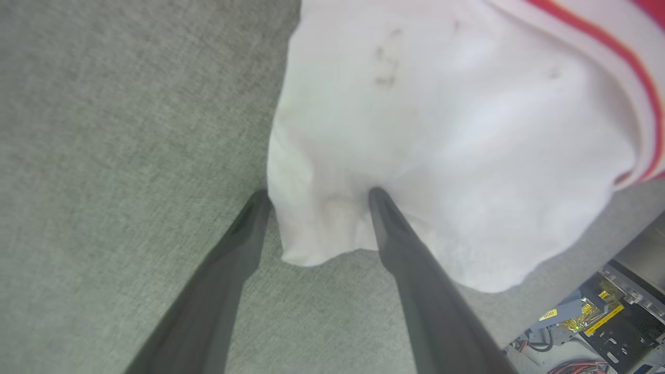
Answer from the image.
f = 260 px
distance from camera to pixel [369, 326]:
122 mm
distance pixel [246, 124] to pixel [316, 181]:
30 mm
pixel [134, 137] distance from lens:
82 mm
distance pixel [467, 82] to pixel [440, 28]:
19 mm
pixel [246, 124] distance from lens:
81 mm
real distance pixel [369, 326] to pixel [134, 137]:
126 mm
pixel [316, 181] z-depth:
91 mm
